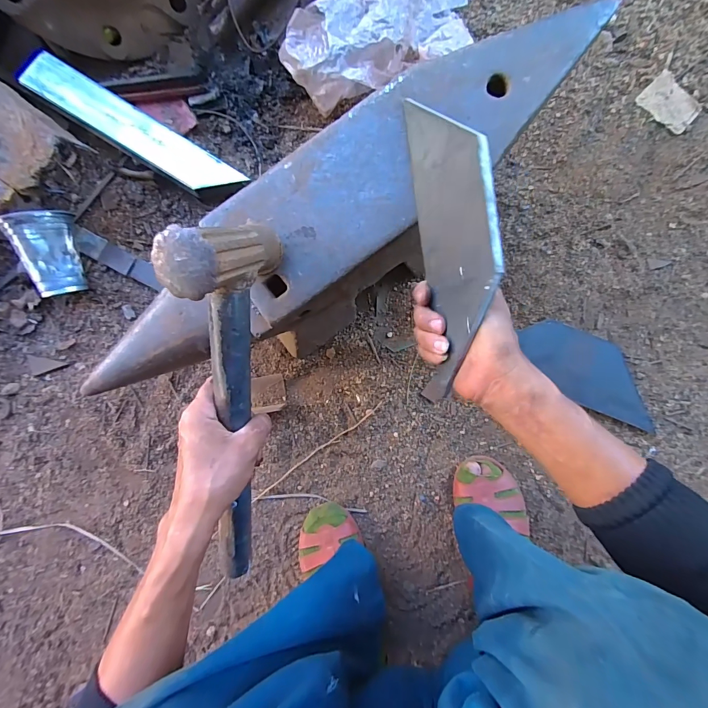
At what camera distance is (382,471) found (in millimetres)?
549

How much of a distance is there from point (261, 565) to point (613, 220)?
750 millimetres

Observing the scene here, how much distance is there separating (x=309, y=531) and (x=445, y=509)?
206mm

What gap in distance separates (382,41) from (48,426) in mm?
756

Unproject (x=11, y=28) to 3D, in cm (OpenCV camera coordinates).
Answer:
(-48.5, -46.1, 50.4)

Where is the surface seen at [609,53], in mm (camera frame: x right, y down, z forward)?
(376, -442, 497)

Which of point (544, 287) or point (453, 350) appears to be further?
point (544, 287)

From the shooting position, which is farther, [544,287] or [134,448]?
[134,448]

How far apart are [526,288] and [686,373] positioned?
0.845 ft

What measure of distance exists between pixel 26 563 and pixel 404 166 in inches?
32.45

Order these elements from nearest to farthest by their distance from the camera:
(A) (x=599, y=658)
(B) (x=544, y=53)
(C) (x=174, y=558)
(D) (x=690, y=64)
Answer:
(A) (x=599, y=658) < (C) (x=174, y=558) < (B) (x=544, y=53) < (D) (x=690, y=64)

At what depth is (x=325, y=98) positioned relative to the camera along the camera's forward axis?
0.506 m

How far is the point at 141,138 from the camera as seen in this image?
50.9cm

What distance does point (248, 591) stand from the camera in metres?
0.577

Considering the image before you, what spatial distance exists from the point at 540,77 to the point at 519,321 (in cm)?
29.7

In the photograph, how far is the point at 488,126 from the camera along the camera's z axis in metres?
0.340

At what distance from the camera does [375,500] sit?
21.73 inches

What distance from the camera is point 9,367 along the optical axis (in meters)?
0.590

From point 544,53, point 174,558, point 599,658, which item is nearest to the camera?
point 599,658

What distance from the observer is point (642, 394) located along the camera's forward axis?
19.96 inches

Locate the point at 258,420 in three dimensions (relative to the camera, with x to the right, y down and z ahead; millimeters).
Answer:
(-91, 64, 348)

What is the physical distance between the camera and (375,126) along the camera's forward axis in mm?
350

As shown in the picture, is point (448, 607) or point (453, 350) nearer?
point (453, 350)
